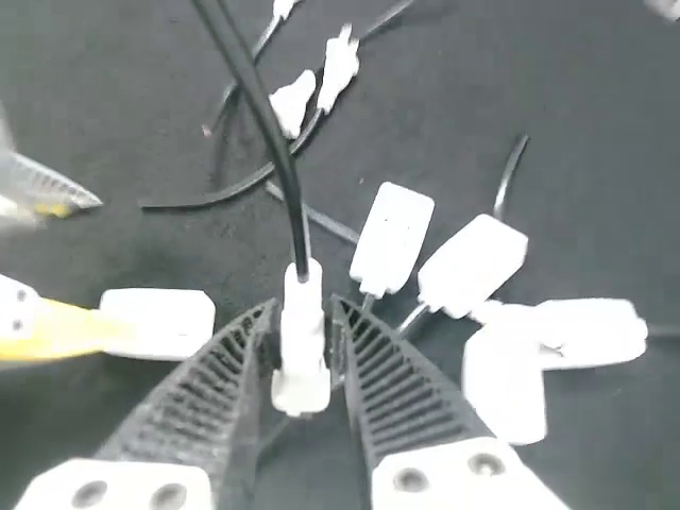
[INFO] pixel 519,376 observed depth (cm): 23
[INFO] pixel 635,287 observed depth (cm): 27
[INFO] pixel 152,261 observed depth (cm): 25
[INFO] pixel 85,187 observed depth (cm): 27
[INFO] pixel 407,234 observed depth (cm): 25
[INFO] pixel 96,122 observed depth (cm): 28
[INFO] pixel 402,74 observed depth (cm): 31
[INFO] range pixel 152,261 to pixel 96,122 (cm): 9
